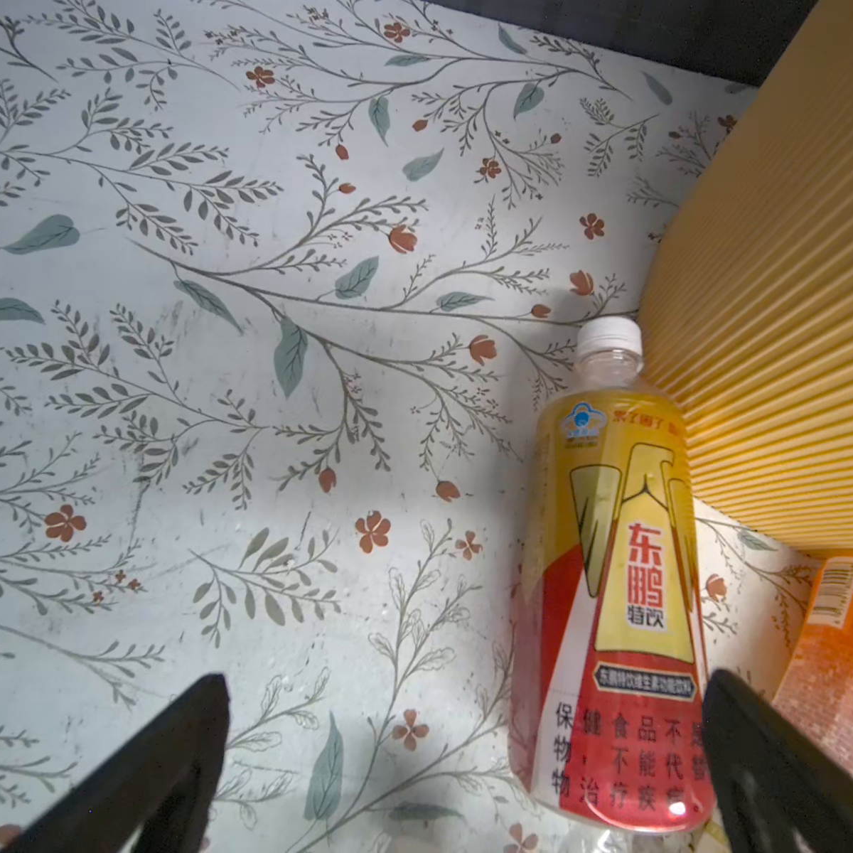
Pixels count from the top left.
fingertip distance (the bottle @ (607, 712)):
3.4 in
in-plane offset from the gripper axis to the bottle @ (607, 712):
right by 1.9 in, then down by 2.4 in
